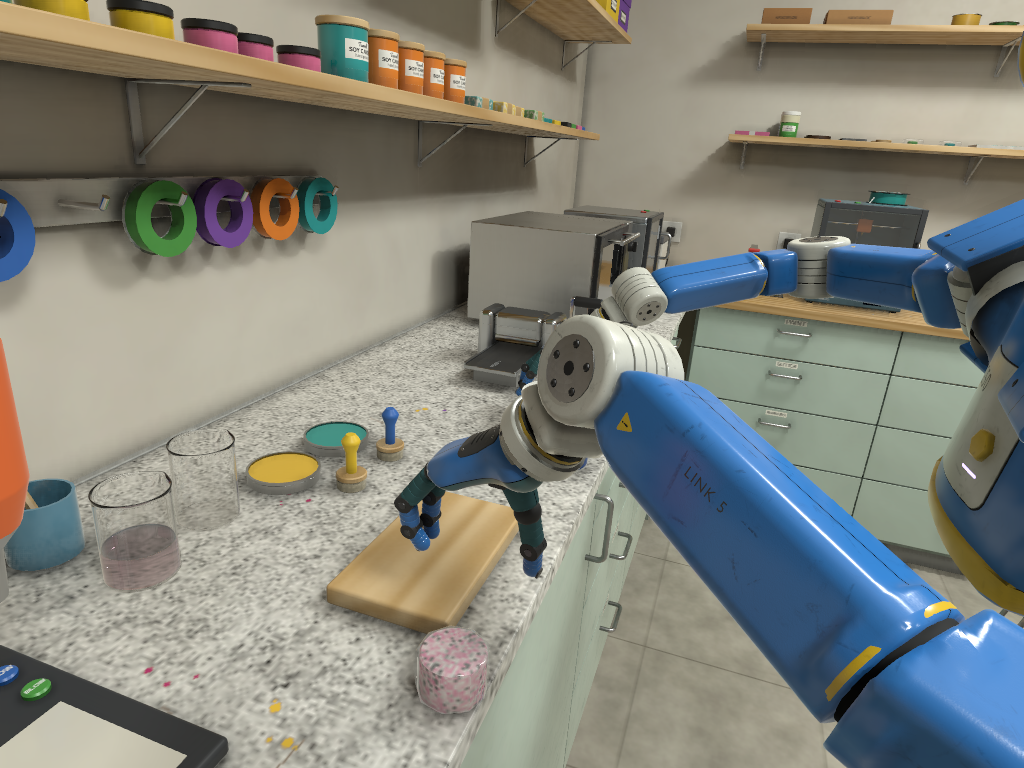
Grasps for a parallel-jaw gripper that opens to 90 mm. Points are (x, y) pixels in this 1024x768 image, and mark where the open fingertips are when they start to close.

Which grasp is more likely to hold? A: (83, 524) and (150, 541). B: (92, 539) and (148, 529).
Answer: A

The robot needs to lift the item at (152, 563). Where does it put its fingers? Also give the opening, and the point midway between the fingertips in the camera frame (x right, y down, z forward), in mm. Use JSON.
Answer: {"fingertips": [[94, 541], [186, 514]], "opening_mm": 79, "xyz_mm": [-354, 138, 623]}

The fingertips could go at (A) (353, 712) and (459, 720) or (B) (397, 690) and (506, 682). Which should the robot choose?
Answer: B

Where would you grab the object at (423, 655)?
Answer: [[401, 677], [499, 678]]

